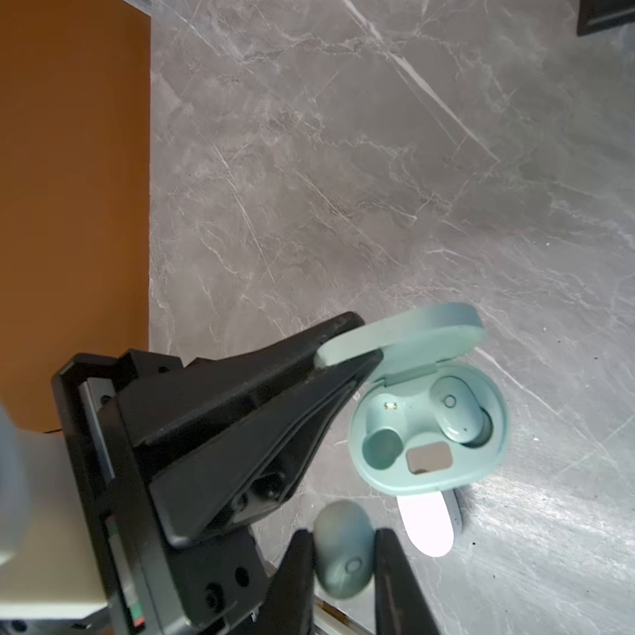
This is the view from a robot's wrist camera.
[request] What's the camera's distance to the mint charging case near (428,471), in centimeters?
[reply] 13.3 cm
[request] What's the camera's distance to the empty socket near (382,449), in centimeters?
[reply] 14.2 cm
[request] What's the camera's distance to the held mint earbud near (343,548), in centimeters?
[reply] 8.5 cm
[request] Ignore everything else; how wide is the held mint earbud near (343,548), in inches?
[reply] 0.5 in
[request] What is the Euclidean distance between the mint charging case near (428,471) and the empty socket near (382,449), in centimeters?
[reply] 1.9 cm
